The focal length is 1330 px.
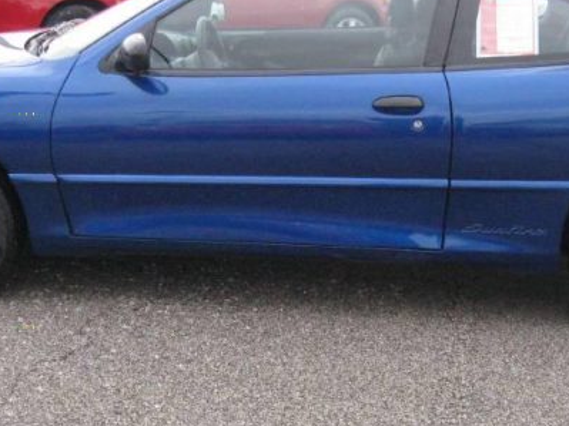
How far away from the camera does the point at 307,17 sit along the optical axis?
555 cm

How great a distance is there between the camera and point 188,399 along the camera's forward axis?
4.61 m

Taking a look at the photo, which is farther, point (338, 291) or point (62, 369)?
point (338, 291)

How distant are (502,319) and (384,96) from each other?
1092 mm

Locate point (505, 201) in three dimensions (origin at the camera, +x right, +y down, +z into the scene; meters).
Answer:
(0.88, -0.05, 5.32)

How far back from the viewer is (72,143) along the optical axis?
5360 mm

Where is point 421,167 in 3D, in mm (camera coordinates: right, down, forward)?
(541, -180, 5263)

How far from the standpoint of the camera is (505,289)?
5.99 m

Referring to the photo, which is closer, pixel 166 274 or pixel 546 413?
pixel 546 413

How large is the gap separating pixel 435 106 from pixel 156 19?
120 cm

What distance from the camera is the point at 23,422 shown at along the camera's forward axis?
173 inches

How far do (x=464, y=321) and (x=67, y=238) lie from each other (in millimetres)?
1678

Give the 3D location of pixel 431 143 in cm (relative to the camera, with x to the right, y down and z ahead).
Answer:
(58, -27, 524)

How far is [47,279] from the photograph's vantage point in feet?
19.3

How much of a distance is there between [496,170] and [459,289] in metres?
0.86

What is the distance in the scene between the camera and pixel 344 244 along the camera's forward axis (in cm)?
540

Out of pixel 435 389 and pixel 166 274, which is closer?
pixel 435 389

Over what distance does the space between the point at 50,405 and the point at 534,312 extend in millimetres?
2189

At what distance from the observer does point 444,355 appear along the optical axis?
202 inches

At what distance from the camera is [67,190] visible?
542 centimetres

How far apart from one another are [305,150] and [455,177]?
0.60m
